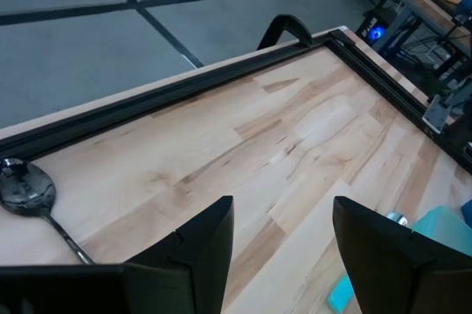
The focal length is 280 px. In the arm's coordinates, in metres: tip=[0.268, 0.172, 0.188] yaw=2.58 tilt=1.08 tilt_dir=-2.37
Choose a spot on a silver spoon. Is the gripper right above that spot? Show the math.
Silver spoon: at (23, 187)
Going straight down, the gripper lands at: (181, 308)
Gap right in the image ≈ -0.146 m
Gap up in the image ≈ 0.073 m
Image right, in the arm's axes = (cos(yaw), sin(yaw)) = (cos(2.58), sin(2.58)) = (-0.846, 0.533)
Image up, in the arm's axes = (-sin(yaw), cos(yaw)) = (-0.533, -0.846)
Move = gap right · image right + gap up · image up = -0.146 · (-0.846, 0.533) + 0.073 · (-0.533, -0.846) = (0.085, -0.140) m
Target = tip + move = (0.268, 0.172) + (0.085, -0.140) = (0.353, 0.032) m
Distance to move = √(0.085² + (-0.140)²) = 0.164 m
Lined up (within 0.02 m)? 0.164 ≥ 0.02, so no
